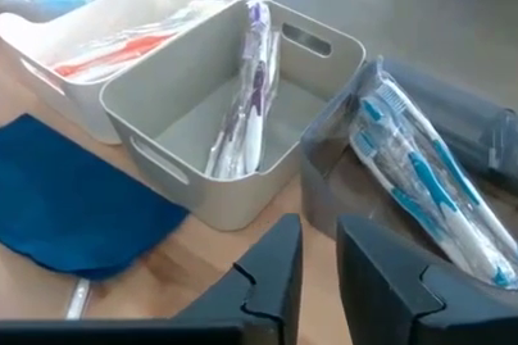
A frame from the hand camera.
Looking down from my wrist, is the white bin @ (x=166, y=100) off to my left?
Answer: Yes.
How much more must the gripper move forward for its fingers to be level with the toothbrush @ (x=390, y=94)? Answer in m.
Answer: 0.245 m.
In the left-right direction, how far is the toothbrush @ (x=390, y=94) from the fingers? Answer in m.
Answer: Right: 0.073 m.
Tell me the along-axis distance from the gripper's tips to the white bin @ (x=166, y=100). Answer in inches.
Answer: 10.7 in.
